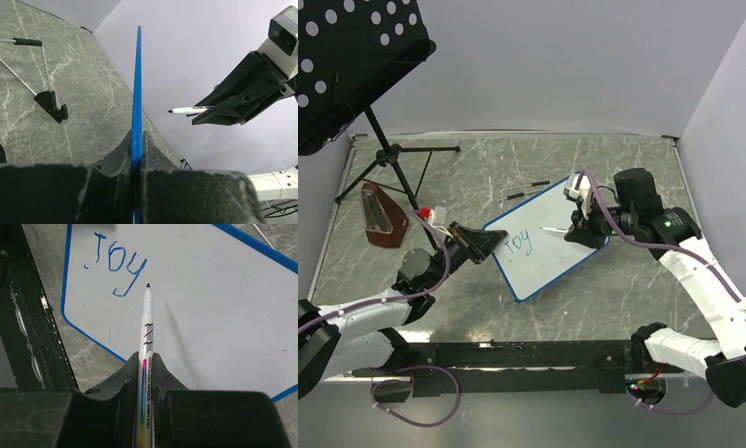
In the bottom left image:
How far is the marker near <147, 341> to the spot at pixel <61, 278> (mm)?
362
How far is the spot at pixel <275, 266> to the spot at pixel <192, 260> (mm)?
70
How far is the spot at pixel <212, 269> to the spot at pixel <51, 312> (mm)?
358
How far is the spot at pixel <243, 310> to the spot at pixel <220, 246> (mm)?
64
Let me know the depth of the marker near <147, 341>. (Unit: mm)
129
